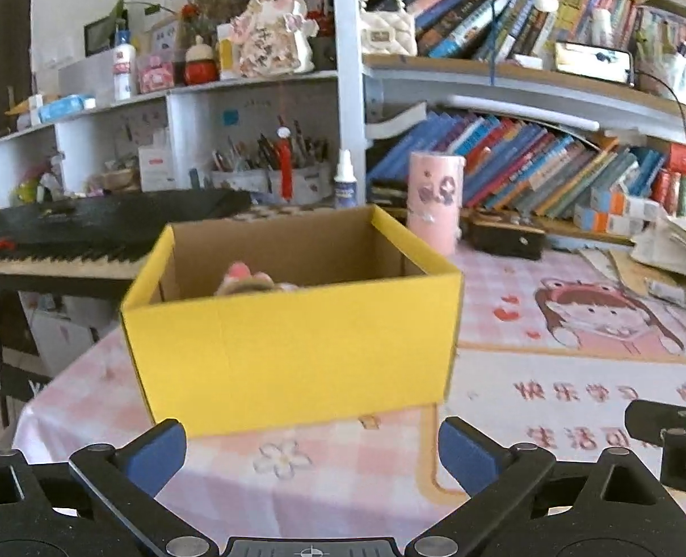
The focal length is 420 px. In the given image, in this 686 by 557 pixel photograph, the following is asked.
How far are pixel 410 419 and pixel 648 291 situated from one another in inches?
19.82

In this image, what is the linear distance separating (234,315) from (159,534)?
21.5cm

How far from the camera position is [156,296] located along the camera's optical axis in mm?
331

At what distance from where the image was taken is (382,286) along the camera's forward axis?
11.08 inches

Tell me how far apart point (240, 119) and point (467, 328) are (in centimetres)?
87.1

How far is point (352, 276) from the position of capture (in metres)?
0.506

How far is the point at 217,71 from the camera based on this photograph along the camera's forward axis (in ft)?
2.629

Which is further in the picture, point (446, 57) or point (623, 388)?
point (446, 57)

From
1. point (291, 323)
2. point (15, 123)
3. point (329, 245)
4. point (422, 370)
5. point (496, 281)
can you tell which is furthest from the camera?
point (15, 123)

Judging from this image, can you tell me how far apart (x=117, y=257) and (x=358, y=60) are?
21.21 inches

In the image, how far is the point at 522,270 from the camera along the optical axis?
627mm

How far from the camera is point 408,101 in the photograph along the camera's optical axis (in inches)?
36.85

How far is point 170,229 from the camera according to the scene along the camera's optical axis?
1.413 feet

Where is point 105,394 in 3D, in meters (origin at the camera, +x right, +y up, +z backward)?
(-0.223, -0.106, -0.343)

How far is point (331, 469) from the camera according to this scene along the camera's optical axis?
0.276m

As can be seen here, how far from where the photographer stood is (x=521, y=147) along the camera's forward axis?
2.485ft

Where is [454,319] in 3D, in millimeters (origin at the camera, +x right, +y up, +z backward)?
(84, -30, -309)

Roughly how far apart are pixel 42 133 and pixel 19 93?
0.277 meters

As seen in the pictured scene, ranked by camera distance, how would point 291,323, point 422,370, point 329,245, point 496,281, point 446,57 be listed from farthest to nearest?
point 446,57 → point 496,281 → point 329,245 → point 422,370 → point 291,323

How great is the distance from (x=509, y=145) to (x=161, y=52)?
0.780 m

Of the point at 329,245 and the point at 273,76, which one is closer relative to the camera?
the point at 329,245

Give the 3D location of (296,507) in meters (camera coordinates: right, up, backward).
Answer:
(-0.030, -0.155, -0.256)

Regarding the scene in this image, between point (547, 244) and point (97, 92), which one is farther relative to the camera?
point (97, 92)
